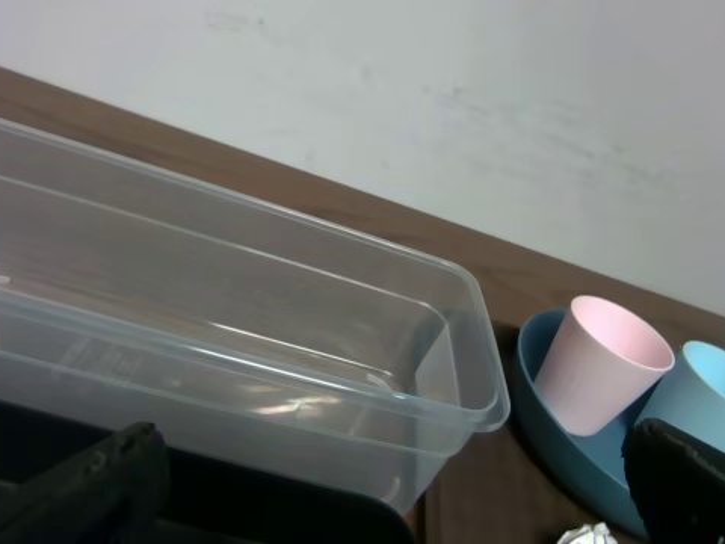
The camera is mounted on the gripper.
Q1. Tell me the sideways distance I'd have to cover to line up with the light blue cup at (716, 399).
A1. 21.0 centimeters to the right

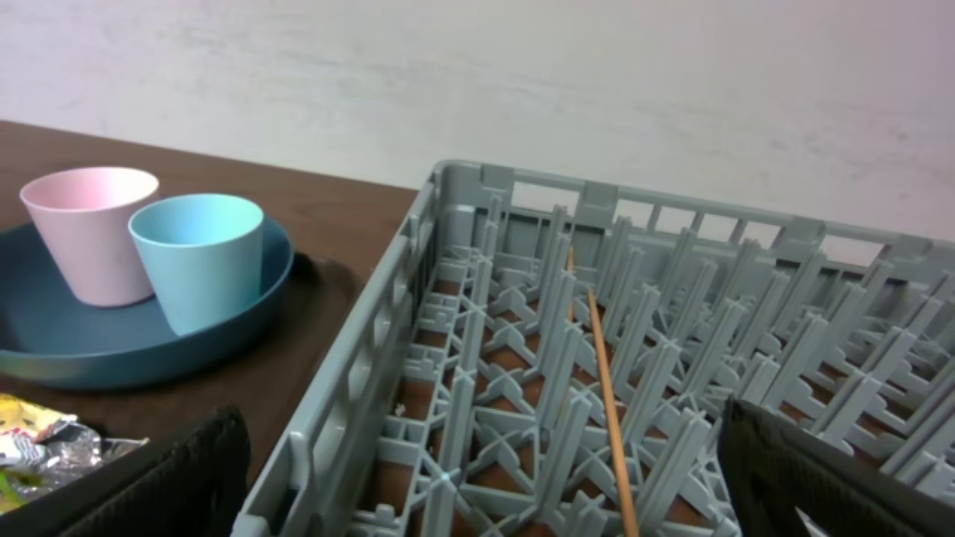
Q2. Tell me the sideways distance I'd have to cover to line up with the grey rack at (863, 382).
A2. 24.1 centimeters to the right

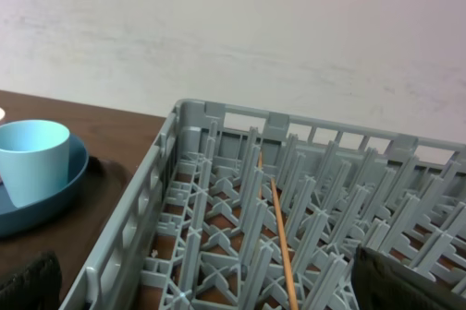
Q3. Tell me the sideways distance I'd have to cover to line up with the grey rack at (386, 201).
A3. 26.4 centimeters to the right

